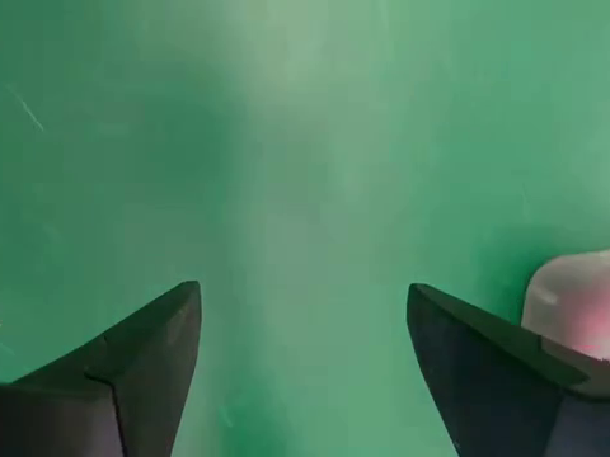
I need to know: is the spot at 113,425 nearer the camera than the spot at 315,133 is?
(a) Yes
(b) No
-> (a) Yes
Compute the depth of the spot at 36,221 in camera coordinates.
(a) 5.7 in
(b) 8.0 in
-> (b) 8.0 in
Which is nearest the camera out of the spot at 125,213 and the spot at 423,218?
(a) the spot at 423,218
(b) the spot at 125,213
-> (b) the spot at 125,213
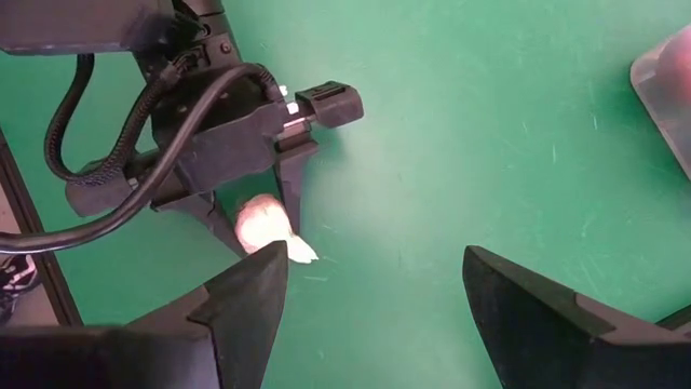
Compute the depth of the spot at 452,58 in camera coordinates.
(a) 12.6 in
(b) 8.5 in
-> (a) 12.6 in
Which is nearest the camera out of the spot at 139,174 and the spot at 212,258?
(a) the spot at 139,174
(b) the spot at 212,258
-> (a) the spot at 139,174
